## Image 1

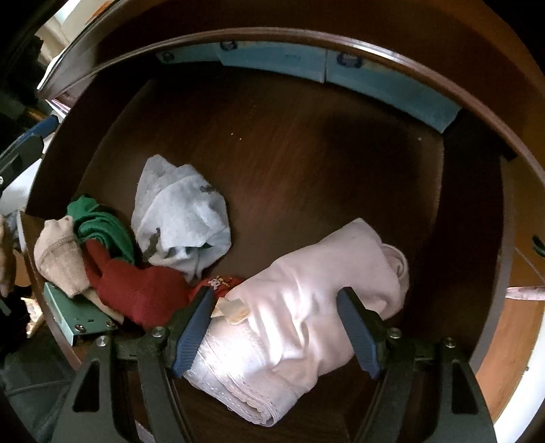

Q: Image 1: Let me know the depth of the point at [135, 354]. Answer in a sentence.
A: Along the camera's viewing axis, the point at [135, 354] is 6.0 cm out.
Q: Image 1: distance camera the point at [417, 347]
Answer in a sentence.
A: The point at [417, 347] appears at a camera distance of 6.4 cm.
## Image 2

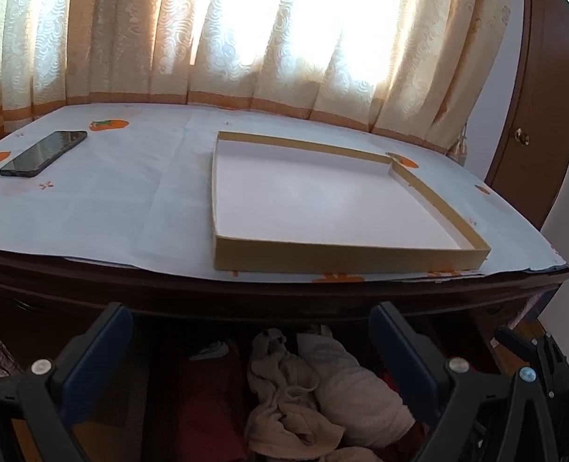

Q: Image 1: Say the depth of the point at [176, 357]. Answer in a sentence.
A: Seen from the camera, the point at [176, 357] lies at a depth of 6.1 cm.
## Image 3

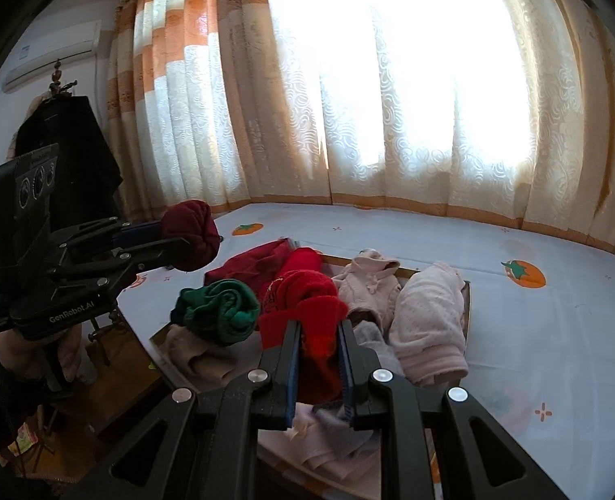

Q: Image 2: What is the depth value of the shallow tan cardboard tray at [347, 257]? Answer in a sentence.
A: From where the picture was taken, the shallow tan cardboard tray at [347, 257] is about 19.1 cm away.
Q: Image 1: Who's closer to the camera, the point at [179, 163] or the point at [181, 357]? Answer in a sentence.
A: Comparing how far the point at [179, 163] and the point at [181, 357] are from the camera, the nearer is the point at [181, 357].
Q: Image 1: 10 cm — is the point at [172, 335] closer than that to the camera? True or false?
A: True.
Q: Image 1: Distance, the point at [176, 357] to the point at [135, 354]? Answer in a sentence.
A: The 3D distance between the point at [176, 357] and the point at [135, 354] comes to 2.1 cm.
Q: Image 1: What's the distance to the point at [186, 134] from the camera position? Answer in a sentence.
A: The point at [186, 134] appears at a camera distance of 16.8 cm.
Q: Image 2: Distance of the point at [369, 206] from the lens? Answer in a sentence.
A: From where the picture was taken, the point at [369, 206] is about 32.9 cm away.
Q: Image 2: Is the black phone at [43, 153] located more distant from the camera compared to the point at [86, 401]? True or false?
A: True.
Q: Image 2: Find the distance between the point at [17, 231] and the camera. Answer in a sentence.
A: Seen from the camera, the point at [17, 231] lies at a depth of 15.3 cm.
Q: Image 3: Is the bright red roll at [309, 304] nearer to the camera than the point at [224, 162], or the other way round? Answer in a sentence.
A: When the point at [224, 162] and the bright red roll at [309, 304] are compared by distance to the camera, the closer is the bright red roll at [309, 304].
